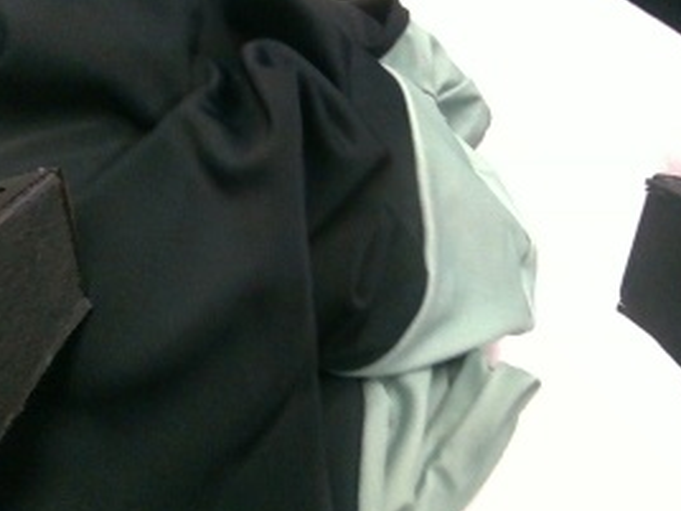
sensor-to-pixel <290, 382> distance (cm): 10.2
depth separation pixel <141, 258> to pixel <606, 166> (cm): 21.6
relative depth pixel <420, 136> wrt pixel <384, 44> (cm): -4.1
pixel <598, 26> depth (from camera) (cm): 38.5
